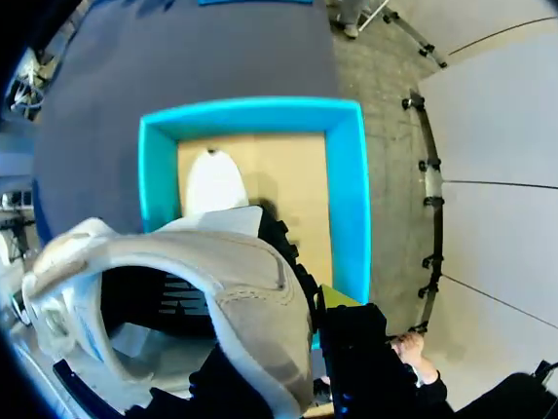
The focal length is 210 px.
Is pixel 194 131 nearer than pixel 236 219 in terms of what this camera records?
No

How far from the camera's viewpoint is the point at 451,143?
3.272 ft

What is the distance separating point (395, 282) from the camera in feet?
4.47

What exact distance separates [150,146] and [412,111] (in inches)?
66.94

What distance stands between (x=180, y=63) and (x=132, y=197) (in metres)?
0.30

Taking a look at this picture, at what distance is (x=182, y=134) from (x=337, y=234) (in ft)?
1.07

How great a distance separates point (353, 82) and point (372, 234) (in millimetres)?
1060

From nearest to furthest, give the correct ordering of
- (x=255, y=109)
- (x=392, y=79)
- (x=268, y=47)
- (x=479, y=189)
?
(x=255, y=109), (x=268, y=47), (x=479, y=189), (x=392, y=79)

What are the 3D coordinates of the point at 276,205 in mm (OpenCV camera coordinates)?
(-5, -8, 378)

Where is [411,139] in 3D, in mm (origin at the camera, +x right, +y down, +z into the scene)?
(979, -534, 1245)

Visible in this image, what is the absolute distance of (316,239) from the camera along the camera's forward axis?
15.53 inches

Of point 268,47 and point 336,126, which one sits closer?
point 336,126

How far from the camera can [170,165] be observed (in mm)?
316

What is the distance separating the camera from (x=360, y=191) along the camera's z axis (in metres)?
0.27

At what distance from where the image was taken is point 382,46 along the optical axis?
112.9 cm

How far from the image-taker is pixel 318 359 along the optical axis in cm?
44.9

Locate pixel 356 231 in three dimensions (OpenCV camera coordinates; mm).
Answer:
(115, 33, 287)

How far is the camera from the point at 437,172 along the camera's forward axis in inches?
50.18

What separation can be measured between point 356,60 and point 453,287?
77.20 inches

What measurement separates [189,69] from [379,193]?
1.27 m

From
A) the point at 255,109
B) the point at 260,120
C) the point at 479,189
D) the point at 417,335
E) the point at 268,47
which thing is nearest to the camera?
the point at 255,109

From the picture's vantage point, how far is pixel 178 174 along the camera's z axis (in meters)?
0.35

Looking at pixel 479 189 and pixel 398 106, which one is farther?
pixel 398 106
